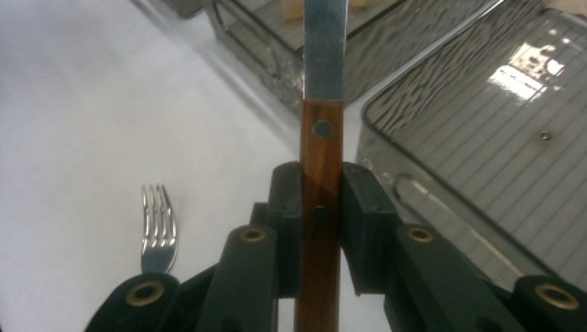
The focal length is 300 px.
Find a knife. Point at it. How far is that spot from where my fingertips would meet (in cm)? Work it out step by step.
Where the fingertips would meet: at (316, 183), depth ≈ 11.2 cm
Knife: at (324, 208), depth ≈ 8.6 cm
Forward = object depth − fingertip depth = 8.6 − 11.2 = -2.6 cm
Right of the fingertips ≈ 0.0 cm
Down from the fingertips ≈ 0.5 cm
Straight-line distance = √(forward² + right² + down²) = √((-2.6)² + 0.0² + 0.5²) = 2.6 cm
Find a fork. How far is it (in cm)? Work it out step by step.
Position in the image: (159, 237)
Edge pixels: (145, 228), (175, 229)
Apparent span = √((175 − 145)² + (229 − 228)²) = 30 px
True span ≈ 2.3 cm
Distance = focal length × true span / apparent span = 300 × 2.3 / 30 = 23.0 cm
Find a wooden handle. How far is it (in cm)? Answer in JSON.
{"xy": [320, 158], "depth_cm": 8.3}
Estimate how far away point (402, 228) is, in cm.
6.9
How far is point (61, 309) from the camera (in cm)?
19.6
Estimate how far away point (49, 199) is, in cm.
23.1
